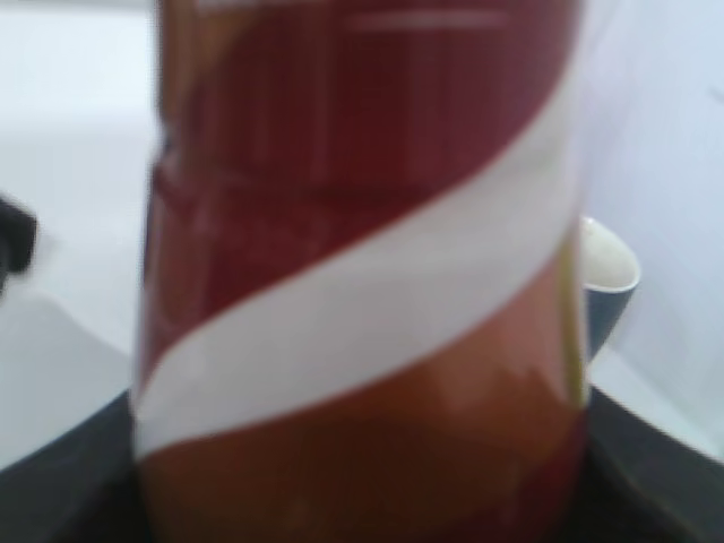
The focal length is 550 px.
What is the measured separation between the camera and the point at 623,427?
7.9 centimetres

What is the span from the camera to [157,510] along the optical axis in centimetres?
7.6

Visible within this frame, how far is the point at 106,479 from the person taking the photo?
2.65 inches

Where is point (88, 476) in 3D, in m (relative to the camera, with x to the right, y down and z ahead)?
(-0.034, 0.027, 0.068)

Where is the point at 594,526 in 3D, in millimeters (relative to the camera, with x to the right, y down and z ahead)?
(28, 33, 68)

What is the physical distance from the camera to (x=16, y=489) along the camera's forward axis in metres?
0.065

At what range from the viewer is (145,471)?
2.92 inches

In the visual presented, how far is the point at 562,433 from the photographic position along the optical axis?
0.261 ft

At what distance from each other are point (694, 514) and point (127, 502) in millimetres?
64

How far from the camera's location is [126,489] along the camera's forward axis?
0.068 meters

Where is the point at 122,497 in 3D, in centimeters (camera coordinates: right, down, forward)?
(-2.9, 2.9, 6.7)

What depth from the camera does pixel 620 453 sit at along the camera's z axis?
2.84 inches

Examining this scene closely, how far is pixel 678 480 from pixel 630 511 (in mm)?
11

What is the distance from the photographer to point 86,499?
6.3 cm
